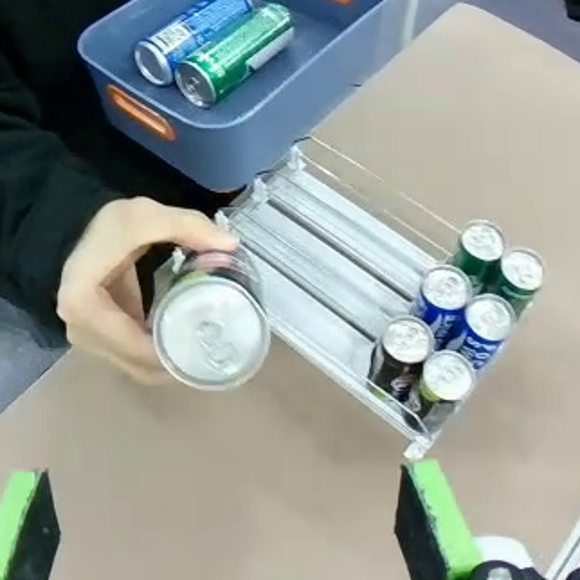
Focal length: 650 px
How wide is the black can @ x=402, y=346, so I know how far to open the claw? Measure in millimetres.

49 mm

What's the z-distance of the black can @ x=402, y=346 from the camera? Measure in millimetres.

619 mm

